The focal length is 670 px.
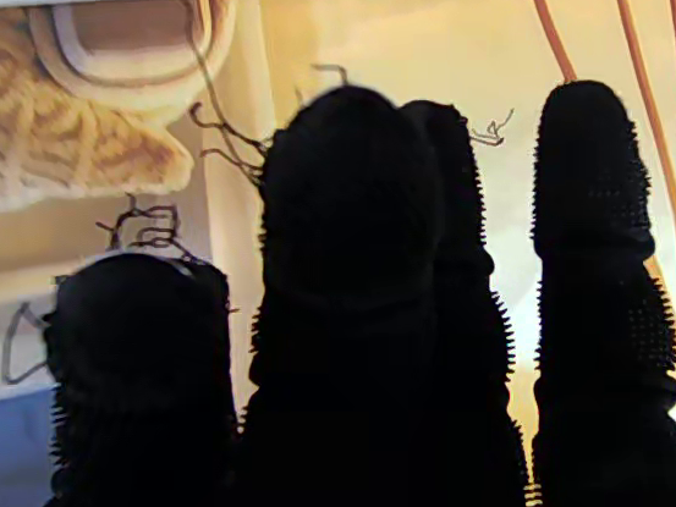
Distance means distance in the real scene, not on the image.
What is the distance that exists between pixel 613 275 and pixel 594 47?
52.7cm

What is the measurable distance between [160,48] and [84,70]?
53 millimetres

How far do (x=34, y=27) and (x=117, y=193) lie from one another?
130mm

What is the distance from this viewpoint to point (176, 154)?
491mm

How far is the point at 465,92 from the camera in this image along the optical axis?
20.94 inches

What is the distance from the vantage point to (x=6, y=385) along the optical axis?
474 millimetres

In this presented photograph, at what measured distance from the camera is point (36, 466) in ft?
1.55

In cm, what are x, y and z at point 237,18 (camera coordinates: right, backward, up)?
(-7.2, -51.0, 17.6)

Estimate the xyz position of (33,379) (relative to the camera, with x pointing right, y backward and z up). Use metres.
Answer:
(-0.195, -0.477, -0.081)

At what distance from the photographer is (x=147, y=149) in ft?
1.60

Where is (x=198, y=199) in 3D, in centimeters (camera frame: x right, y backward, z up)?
(-9.5, -49.1, 3.9)

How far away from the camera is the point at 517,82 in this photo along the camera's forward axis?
53.9 centimetres

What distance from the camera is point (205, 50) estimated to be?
1.653 feet

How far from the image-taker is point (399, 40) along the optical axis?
527 mm

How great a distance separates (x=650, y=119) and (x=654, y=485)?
54.1 centimetres

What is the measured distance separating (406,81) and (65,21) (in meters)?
0.25

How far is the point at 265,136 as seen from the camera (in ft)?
1.65
